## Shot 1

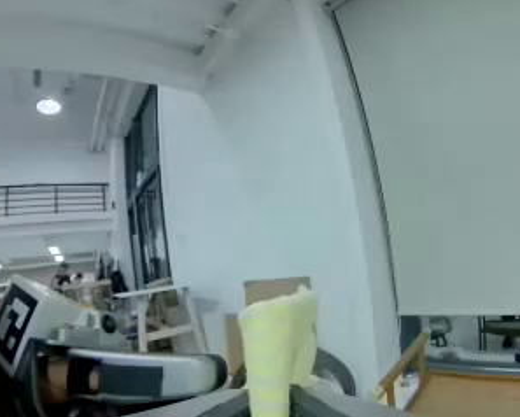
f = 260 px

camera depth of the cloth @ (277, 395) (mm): 80
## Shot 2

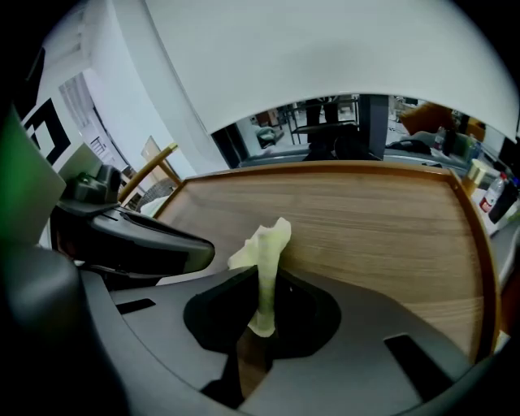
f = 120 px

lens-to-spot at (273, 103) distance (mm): 408
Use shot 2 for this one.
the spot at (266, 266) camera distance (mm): 91
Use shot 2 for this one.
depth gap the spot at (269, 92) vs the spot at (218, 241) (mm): 220
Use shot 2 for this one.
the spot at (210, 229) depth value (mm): 183
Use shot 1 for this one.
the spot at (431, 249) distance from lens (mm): 999
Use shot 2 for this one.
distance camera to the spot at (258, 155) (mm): 1063
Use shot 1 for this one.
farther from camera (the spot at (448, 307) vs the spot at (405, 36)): spot at (405, 36)
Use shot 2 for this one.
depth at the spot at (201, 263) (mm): 94
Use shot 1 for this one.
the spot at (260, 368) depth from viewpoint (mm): 85
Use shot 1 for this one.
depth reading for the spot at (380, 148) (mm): 1226
